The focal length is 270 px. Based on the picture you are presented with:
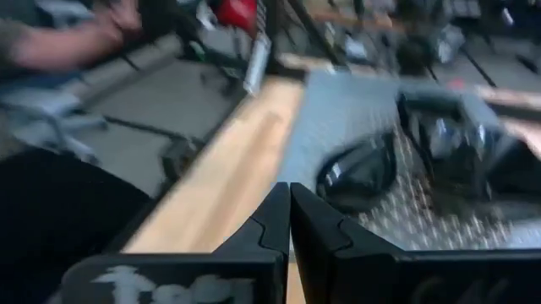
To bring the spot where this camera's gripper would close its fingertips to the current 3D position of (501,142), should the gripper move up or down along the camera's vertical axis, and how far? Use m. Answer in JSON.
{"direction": "up", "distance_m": 0.025}

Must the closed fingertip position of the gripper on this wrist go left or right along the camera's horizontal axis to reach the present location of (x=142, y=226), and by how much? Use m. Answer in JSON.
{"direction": "left", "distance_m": 0.172}

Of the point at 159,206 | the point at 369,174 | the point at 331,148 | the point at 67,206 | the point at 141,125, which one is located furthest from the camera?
the point at 141,125

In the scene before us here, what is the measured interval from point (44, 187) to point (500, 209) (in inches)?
31.23

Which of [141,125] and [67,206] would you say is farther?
[141,125]

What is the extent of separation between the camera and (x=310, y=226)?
0.074 meters

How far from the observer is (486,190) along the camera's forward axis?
0.187 metres

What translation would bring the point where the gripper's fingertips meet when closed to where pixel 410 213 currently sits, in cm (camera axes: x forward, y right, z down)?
(8.5, 9.0, 2.6)

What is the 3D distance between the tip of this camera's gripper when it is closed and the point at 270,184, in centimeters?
31.6

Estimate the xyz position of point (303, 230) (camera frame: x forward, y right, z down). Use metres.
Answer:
(0.083, 0.010, 0.024)

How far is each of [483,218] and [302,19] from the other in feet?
1.893

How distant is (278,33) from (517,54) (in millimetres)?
4814

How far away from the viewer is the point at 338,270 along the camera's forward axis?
0.183ft

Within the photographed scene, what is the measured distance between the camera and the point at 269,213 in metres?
0.077

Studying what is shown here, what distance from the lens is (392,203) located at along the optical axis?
20.0 centimetres

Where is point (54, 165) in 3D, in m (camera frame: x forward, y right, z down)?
(0.672, -0.530, 0.036)

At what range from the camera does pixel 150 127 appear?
200.6cm

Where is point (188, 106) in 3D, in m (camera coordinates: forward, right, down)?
(2.283, -0.673, -0.363)

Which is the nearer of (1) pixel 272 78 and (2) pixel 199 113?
(1) pixel 272 78

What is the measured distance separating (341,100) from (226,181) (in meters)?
0.208

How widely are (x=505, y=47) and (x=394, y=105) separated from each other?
5.045m

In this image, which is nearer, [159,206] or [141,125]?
[159,206]

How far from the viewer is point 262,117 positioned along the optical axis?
1.899 feet

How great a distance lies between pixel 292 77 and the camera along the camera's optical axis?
741 mm

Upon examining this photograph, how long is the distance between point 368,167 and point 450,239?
0.069 metres

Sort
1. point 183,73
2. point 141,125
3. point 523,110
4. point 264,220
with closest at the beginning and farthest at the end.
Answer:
point 264,220, point 523,110, point 141,125, point 183,73

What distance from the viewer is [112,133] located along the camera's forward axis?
1.922m
